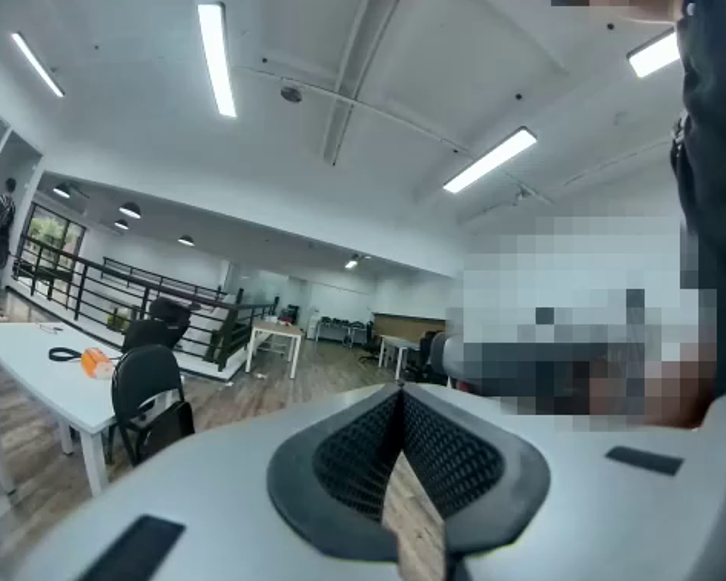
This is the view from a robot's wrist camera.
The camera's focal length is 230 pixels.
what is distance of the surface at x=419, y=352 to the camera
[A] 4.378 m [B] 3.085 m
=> A
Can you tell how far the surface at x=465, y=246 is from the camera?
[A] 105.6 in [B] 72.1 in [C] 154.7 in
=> C
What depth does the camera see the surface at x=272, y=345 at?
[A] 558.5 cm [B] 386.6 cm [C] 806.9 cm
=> A
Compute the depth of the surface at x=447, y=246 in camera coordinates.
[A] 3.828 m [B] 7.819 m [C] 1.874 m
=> A
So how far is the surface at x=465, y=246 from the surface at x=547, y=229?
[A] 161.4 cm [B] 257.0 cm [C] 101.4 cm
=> A
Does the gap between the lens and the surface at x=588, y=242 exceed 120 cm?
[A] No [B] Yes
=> B
